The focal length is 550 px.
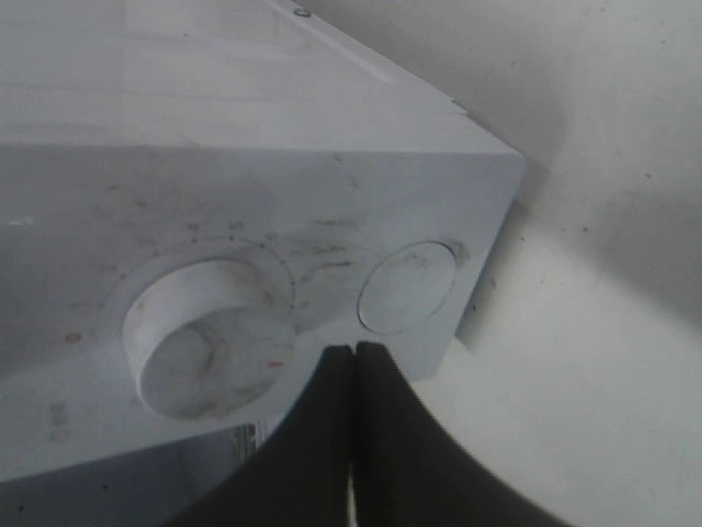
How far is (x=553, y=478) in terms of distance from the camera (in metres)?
0.181

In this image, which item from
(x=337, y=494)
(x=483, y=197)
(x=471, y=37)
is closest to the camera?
(x=337, y=494)

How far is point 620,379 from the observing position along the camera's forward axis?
0.158m

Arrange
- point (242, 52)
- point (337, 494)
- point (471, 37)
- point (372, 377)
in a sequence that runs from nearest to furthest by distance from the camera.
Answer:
point (337, 494) → point (372, 377) → point (242, 52) → point (471, 37)

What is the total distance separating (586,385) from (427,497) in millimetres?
122

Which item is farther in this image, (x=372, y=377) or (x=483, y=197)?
(x=483, y=197)

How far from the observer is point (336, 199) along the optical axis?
0.135 m

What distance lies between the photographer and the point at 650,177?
0.480 feet

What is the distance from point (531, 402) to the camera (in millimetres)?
187

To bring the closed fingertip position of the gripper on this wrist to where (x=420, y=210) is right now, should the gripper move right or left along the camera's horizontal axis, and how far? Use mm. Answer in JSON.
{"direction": "right", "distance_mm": 19}

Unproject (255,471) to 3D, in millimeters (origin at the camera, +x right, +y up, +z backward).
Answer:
(-12, -29, -71)

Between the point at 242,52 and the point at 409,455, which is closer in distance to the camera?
the point at 409,455

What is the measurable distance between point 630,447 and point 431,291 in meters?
0.070

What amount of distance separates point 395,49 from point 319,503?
0.216 metres

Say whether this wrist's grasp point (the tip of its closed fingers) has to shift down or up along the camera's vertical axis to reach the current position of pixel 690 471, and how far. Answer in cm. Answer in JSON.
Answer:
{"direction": "down", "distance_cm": 2.8}

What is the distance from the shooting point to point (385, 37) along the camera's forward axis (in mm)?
249

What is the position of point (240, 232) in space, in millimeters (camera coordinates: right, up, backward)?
(-25, 2, -127)

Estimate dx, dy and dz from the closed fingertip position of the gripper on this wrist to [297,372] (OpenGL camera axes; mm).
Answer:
(-16, -8, -44)

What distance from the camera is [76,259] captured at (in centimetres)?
11.2

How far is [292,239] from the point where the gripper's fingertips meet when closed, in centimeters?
3.8

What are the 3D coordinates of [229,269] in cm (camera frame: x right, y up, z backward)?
(-2.8, -0.6, -12.6)

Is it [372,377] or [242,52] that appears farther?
[242,52]

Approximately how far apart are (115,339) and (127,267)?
0.020 m

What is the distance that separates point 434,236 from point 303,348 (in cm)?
5.0

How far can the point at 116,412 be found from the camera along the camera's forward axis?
0.140 metres

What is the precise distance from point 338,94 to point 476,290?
91 mm

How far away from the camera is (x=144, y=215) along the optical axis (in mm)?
114
